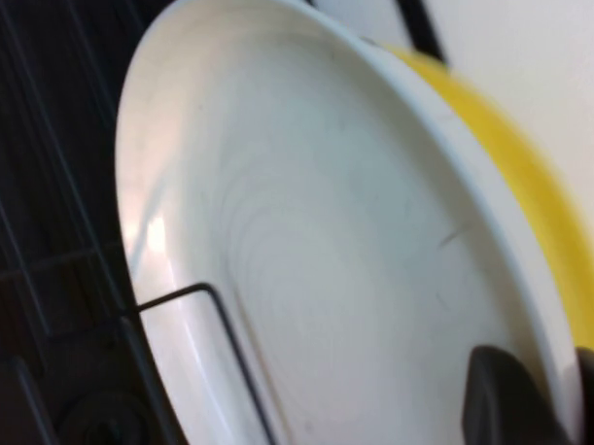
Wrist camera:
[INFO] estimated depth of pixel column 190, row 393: 25cm
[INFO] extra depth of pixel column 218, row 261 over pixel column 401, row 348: 6cm
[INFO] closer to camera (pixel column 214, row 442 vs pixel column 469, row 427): pixel column 469, row 427
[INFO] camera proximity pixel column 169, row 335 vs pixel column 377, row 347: pixel column 377, row 347
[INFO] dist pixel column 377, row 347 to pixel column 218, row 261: 8cm
